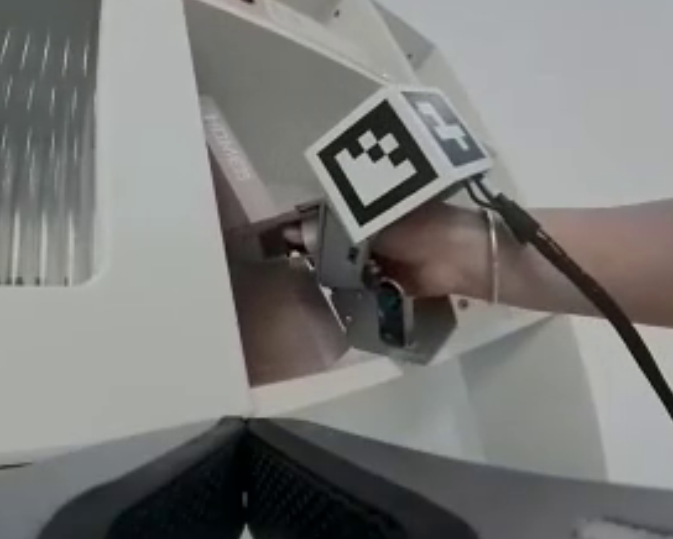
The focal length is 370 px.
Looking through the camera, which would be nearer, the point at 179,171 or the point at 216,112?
the point at 179,171

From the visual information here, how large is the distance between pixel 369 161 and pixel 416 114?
3.7cm

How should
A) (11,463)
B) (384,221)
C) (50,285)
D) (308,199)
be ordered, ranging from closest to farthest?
(11,463), (50,285), (384,221), (308,199)

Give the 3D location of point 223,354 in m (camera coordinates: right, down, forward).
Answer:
(-0.046, 0.037, 0.150)

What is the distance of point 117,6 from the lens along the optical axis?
6.71 inches

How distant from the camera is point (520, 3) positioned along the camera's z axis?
1092 millimetres

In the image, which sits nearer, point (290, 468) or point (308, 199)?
point (290, 468)

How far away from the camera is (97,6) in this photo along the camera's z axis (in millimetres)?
167

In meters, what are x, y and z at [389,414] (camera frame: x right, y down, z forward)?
(0.122, 0.311, 0.808)

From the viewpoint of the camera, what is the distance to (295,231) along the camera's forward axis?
25.9cm

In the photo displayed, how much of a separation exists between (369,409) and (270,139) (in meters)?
0.608

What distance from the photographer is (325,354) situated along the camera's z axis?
0.300 metres

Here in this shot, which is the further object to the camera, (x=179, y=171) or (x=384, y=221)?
(x=384, y=221)

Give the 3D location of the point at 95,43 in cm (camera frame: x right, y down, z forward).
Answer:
(-12.8, -12.8, 15.6)

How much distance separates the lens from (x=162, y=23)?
0.629 feet

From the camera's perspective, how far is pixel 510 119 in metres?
0.950

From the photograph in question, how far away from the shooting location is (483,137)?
2.456ft

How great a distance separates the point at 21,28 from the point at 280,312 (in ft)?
0.885

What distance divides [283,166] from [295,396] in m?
0.431

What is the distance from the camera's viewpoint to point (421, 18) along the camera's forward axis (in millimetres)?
1095

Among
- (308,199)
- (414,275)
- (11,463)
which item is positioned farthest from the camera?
(308,199)

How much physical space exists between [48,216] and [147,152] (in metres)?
0.057

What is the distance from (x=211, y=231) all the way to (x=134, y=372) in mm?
74
